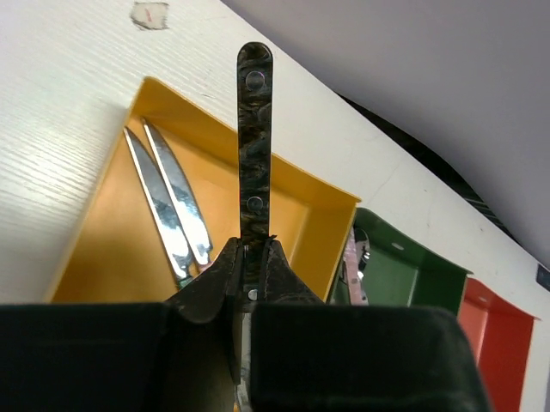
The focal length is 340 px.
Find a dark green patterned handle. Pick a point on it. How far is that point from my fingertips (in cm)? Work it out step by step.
Where the fingertips would meet: pixel (256, 247), depth ≈ 14.9 cm
Dark green patterned handle: pixel (254, 60), depth ≈ 11.0 cm
Forward = object depth - fingertip depth = 11.0 - 14.9 = -3.9 cm
Right of the fingertips ≈ 0.1 cm
Down from the fingertips ≈ -6.5 cm
Total distance = √(forward² + right² + down²) = √((-3.9)² + 0.1² + (-6.5)²) = 7.6 cm
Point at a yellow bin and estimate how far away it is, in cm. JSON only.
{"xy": [115, 262], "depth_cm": 23.8}
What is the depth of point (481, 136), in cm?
36.9
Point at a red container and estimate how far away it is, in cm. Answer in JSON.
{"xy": [497, 328], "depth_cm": 48.5}
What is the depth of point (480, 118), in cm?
34.0
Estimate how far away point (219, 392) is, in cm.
7.4
